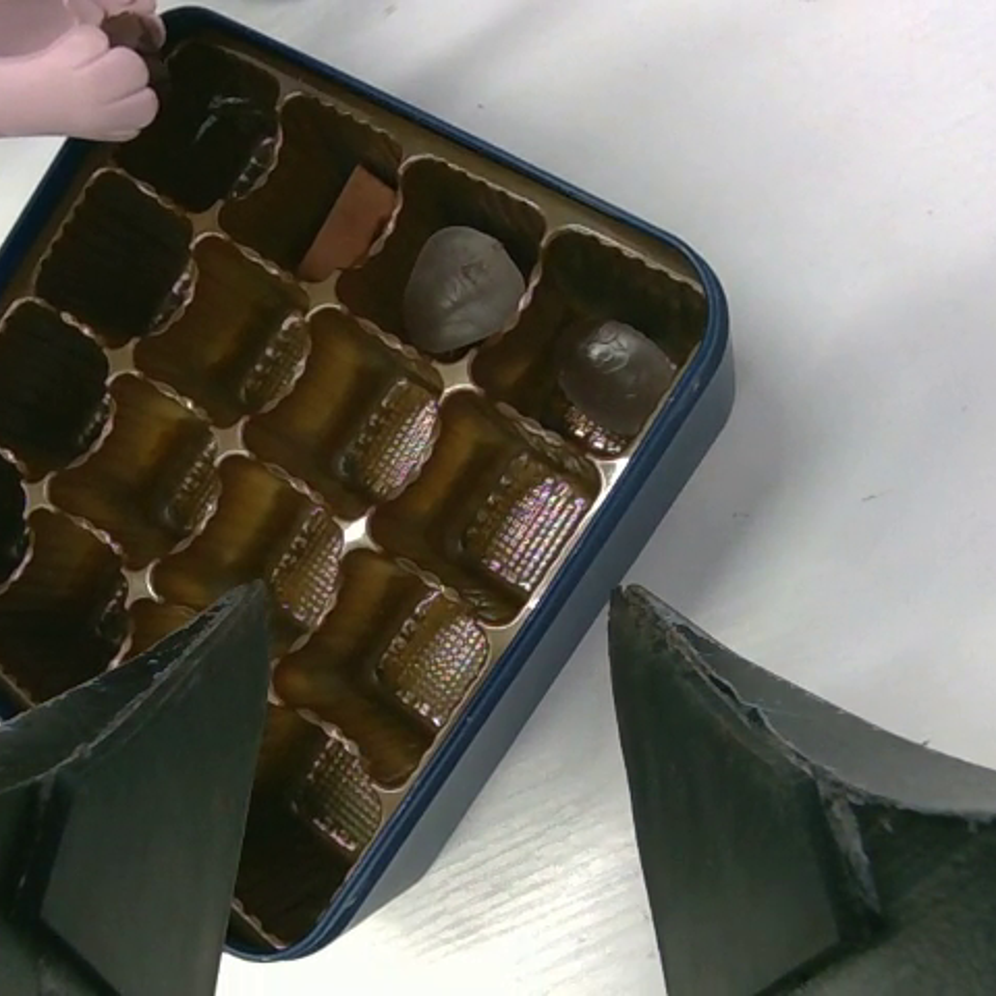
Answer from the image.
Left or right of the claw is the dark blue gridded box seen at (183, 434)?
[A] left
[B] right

A

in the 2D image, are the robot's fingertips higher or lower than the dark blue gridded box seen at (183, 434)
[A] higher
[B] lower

B

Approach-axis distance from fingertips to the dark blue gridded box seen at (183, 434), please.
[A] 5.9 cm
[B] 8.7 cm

B

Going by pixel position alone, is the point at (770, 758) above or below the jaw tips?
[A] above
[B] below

B

